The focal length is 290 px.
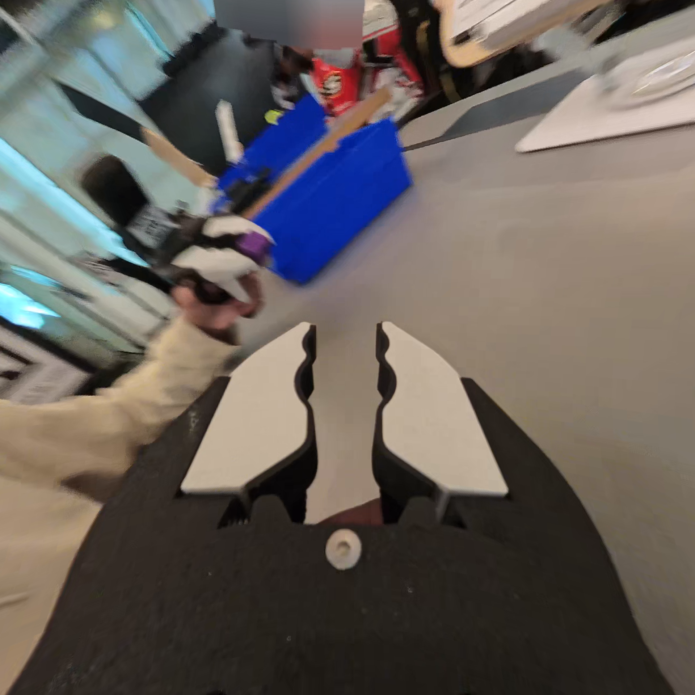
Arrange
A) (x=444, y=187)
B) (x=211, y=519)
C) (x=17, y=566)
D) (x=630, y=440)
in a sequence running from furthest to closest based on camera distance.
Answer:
(x=444, y=187) > (x=17, y=566) > (x=630, y=440) > (x=211, y=519)

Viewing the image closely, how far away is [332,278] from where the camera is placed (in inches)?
17.55

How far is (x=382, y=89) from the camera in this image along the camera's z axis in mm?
792

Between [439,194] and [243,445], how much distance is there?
18.00 inches

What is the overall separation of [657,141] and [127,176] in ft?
1.547

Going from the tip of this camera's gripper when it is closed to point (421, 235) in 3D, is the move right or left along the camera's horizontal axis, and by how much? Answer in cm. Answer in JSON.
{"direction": "right", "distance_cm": 9.6}

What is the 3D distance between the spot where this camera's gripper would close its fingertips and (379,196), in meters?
0.425

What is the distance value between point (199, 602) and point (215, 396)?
51 millimetres

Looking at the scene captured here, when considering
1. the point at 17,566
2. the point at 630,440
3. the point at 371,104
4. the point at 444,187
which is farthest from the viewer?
the point at 371,104

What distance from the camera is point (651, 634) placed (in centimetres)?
10.3

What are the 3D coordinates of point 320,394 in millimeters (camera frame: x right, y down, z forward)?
(-27, 47, 292)

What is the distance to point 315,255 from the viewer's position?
0.478 metres

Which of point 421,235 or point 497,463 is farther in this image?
point 421,235

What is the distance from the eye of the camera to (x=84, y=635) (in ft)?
0.141

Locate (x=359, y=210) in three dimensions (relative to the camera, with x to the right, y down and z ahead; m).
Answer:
(0.021, -0.227, 0.482)

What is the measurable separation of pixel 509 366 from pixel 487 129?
0.481 m

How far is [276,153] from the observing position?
0.861 meters

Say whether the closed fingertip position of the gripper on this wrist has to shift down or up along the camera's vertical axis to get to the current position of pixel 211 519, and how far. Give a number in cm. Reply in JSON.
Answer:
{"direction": "down", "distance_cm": 4.3}

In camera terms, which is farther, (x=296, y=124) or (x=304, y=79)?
(x=304, y=79)

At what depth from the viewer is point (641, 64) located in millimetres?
327

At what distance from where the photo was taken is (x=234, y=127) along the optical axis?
3.247 meters

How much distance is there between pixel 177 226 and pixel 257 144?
0.669 metres

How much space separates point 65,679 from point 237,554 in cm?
2.2

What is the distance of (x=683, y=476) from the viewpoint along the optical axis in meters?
0.122

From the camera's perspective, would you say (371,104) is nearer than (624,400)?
No

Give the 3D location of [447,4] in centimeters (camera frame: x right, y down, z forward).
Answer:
(11.0, -37.6, 32.0)

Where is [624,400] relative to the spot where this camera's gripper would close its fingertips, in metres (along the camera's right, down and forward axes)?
(0.143, 0.037, 0.006)
